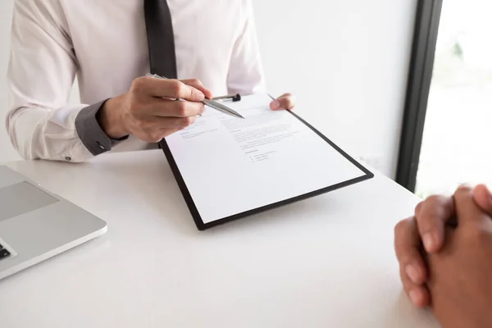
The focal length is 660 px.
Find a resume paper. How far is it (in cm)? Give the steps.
Pixel: (253, 158)
Opposite edges: (173, 158), (365, 171)
Apparent size = √((365 - 173)² + (171 - 158)²) = 192 px
Actual size ≈ 23.4 cm
Depth = focal length · actual size / apparent size = 660 · 23.4 / 192 = 80.4 cm
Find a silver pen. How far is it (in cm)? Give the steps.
Pixel: (210, 102)
Opposite edges: (147, 73), (243, 118)
Apparent size = √((243 - 147)² + (118 - 73)²) = 106 px
Actual size ≈ 12.9 cm
Depth = focal length · actual size / apparent size = 660 · 12.9 / 106 = 80.3 cm
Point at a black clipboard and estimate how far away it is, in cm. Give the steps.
Pixel: (269, 206)
Opposite edges: (180, 189), (372, 173)
Apparent size = √((372 - 180)² + (189 - 173)²) = 193 px
Actual size ≈ 22.1 cm
Depth = focal length · actual size / apparent size = 660 · 22.1 / 193 = 75.6 cm
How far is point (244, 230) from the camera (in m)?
0.72
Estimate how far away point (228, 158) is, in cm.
80.5
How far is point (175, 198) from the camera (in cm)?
78.8
